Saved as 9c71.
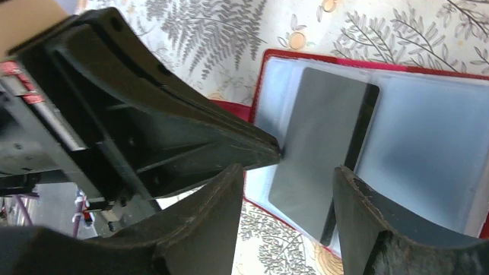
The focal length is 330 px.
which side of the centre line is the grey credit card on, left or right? Right
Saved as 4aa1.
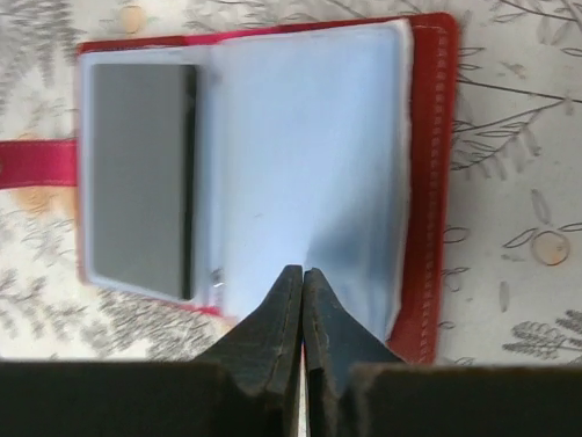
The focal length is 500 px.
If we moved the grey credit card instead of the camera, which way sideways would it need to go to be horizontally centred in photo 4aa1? Right
